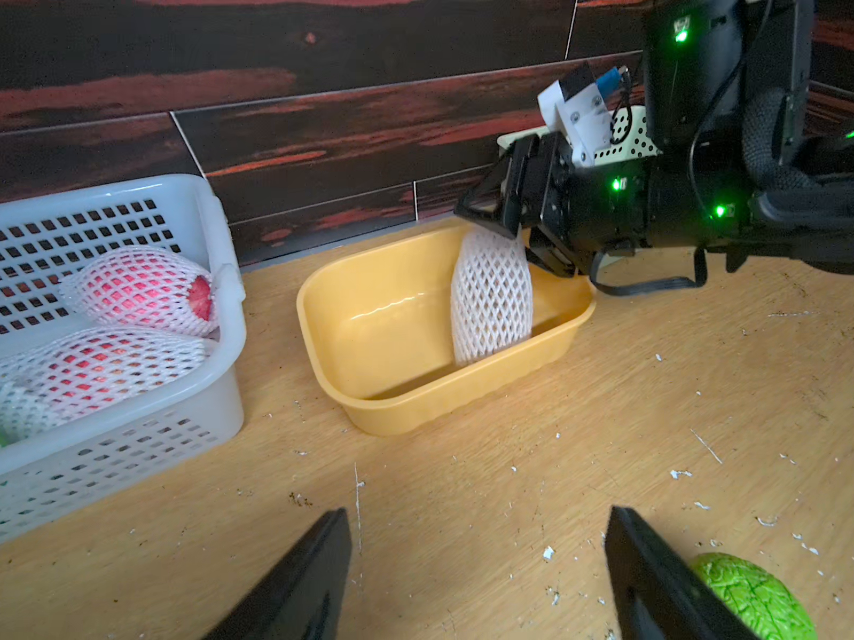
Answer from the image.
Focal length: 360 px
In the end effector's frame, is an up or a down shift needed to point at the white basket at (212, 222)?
up
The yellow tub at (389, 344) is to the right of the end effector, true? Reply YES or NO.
NO
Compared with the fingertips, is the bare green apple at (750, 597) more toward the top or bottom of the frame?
bottom
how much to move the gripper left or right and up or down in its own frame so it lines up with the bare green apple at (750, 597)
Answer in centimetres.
13.6 cm to the right, 10.3 cm down
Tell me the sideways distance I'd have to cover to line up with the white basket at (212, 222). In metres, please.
0.206 m to the left
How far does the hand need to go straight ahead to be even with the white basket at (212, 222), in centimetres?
22.7 cm
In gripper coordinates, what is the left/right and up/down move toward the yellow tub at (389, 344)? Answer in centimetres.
7.8 cm to the left, 8.3 cm down
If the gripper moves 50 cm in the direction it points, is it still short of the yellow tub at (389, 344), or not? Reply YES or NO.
NO
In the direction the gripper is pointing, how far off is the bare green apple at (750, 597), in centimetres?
3.8 cm
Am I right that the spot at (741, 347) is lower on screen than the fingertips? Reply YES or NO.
NO
